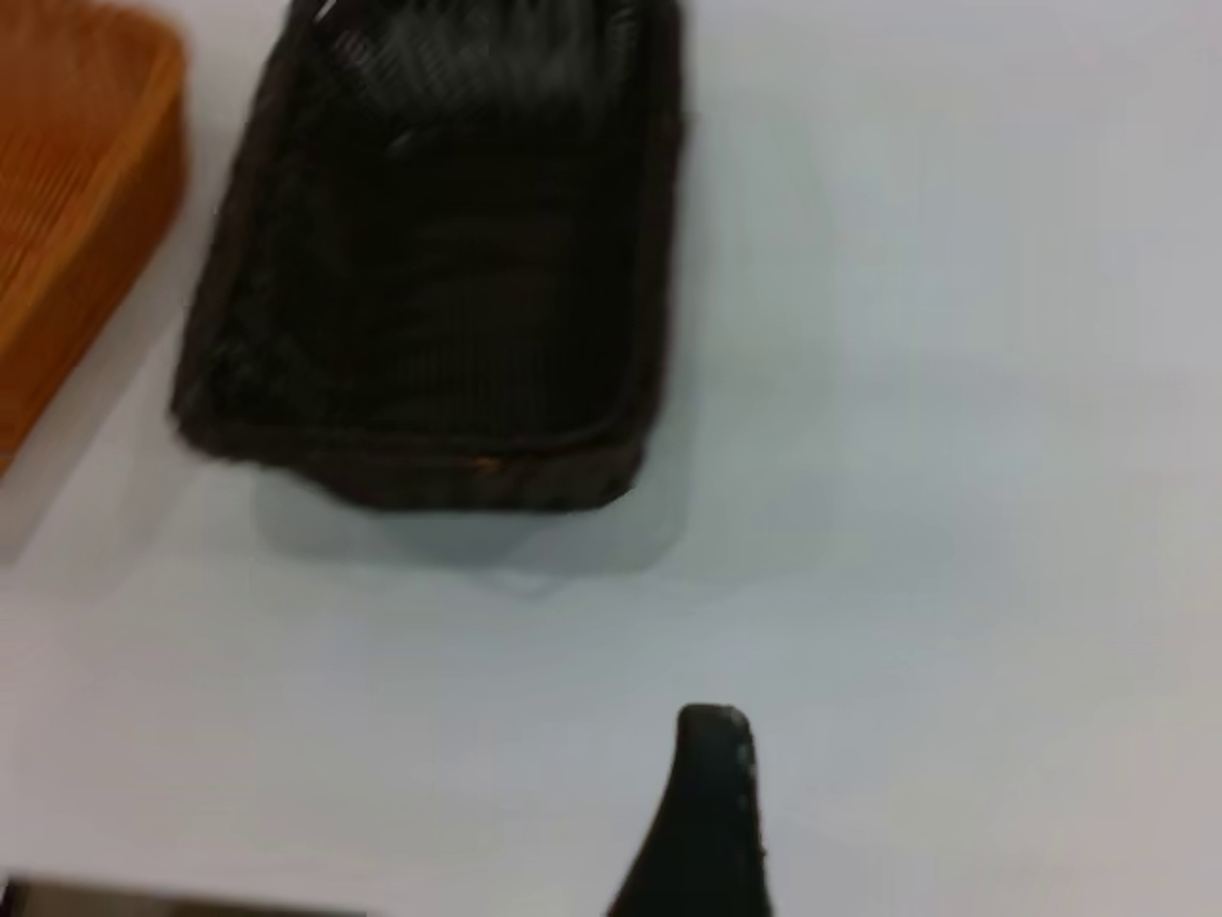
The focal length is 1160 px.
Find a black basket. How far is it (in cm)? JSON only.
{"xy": [449, 251], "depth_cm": 60.1}
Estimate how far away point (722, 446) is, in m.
0.532
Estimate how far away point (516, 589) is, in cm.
50.6
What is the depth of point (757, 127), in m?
0.623
